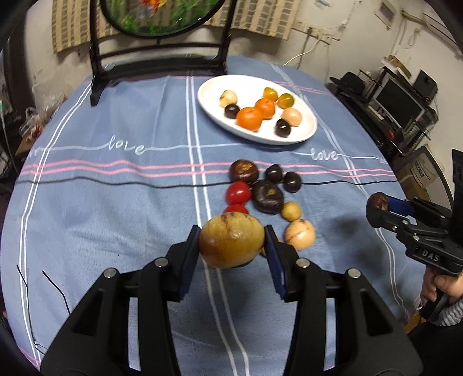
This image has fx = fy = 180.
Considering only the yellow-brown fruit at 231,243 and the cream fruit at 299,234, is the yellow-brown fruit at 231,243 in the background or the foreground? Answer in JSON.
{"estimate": "the foreground"}

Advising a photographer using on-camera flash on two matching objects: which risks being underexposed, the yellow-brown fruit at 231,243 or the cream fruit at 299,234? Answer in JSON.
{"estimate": "the cream fruit"}

